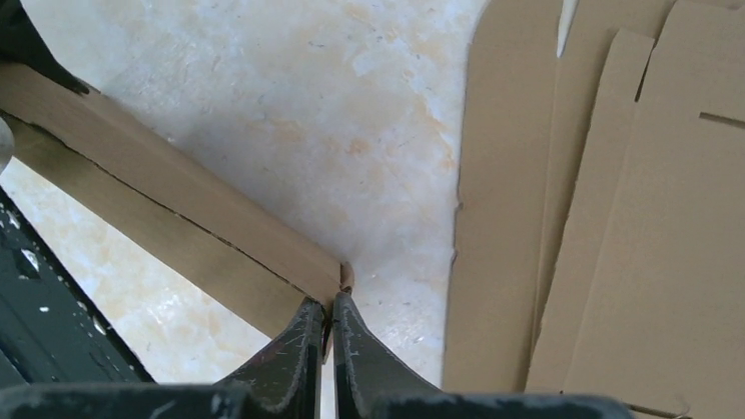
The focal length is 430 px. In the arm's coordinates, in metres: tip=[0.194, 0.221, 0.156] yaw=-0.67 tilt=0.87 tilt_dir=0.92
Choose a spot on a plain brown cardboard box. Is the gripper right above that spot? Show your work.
Plain brown cardboard box: at (651, 340)
Spot straight below the gripper: (336, 272)
Error right in the picture ≈ 0.209 m
Error up in the picture ≈ -0.043 m
Picture right, in the arm's axes = (cos(yaw), sin(yaw)) = (cos(-0.67), sin(-0.67)) = (0.784, -0.621)
Picture up, in the arm's axes = (-sin(yaw), cos(yaw)) = (0.621, 0.784)
Move = error right * picture right + error up * picture up = 0.209 * (0.784, -0.621) + (-0.043) * (0.621, 0.784) = (0.137, -0.164) m
Goal = tip + move = (0.194, 0.221) + (0.137, -0.164) = (0.331, 0.057) m
Length of the move = sqrt(0.137^2 + (-0.164)^2) = 0.214 m
Lined up (within 0.02 m)? 0.214 >= 0.02, so no
